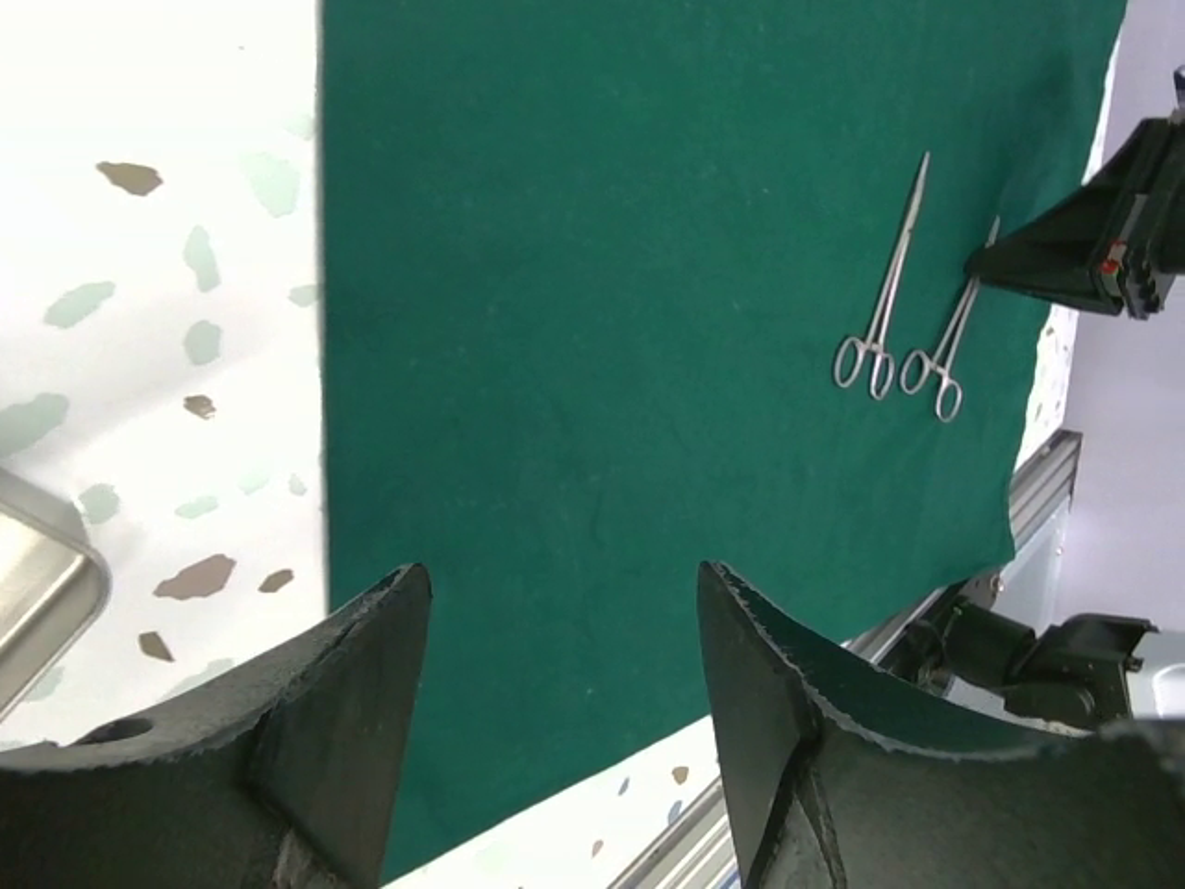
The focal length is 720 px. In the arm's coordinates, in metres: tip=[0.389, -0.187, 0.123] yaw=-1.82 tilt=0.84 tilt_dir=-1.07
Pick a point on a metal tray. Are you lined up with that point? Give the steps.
Metal tray: pixel (56, 582)
Going straight down, the gripper lands at: (355, 444)
Gap right in the image ≈ -0.082 m
Gap up in the image ≈ -0.021 m
Image right, in the arm's axes = (cos(yaw), sin(yaw)) = (cos(-1.82), sin(-1.82)) = (-0.247, -0.969)
Image up, in the arm's axes = (-sin(yaw), cos(yaw)) = (0.969, -0.247)
Move = gap right × image right + gap up × image up = -0.082 × (-0.247, -0.969) + (-0.021) × (0.969, -0.247) = (0.000, 0.085) m
Goal = tip + move = (0.389, -0.187) + (0.000, 0.085) = (0.389, -0.102) m
Length of the move = √(0.000² + 0.085²) = 0.085 m
Lined up (within 0.02 m)? 0.085 ≥ 0.02, so no
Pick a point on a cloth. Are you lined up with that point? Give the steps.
Cloth: pixel (615, 213)
Going straight down, the gripper lands at: (355, 444)
Gap right in the image ≈ 0.107 m
Gap up in the image ≈ 0.071 m
Image right, in the arm's axes = (cos(yaw), sin(yaw)) = (cos(-1.82), sin(-1.82)) = (-0.247, -0.969)
Image up, in the arm's axes = (-sin(yaw), cos(yaw)) = (0.969, -0.247)
Move = gap right × image right + gap up × image up = 0.107 × (-0.247, -0.969) + 0.071 × (0.969, -0.247) = (0.042, -0.121) m
Goal = tip + move = (0.389, -0.187) + (0.042, -0.121) = (0.431, -0.308) m
Length of the move = √(0.042² + (-0.121)²) = 0.128 m
Lined up (within 0.02 m)? 0.128 ≥ 0.02, so no
